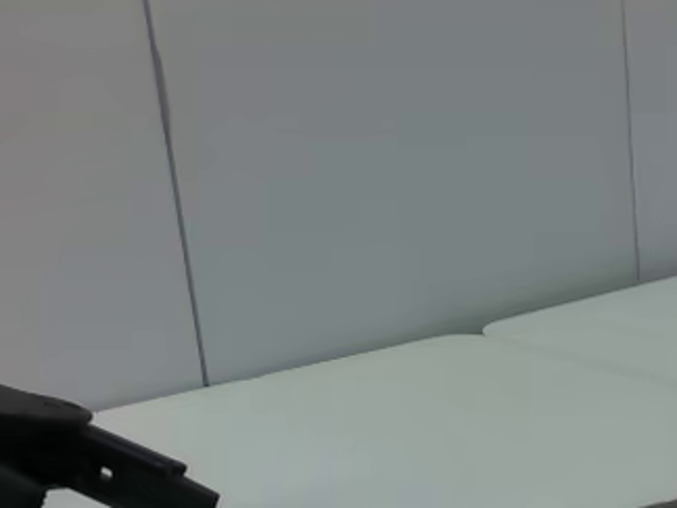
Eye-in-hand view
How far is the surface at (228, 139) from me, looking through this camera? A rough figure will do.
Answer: around 34 inches
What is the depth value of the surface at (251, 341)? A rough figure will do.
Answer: around 35 inches
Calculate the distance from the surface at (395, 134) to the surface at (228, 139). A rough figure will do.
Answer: around 5 inches
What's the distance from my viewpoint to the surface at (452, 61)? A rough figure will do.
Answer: around 37 inches
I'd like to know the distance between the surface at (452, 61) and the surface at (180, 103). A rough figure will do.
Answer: around 8 inches
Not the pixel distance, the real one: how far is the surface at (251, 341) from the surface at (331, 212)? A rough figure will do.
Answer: around 4 inches
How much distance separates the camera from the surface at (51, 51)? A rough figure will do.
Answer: around 32 inches
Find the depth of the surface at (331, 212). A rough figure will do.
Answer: around 36 inches
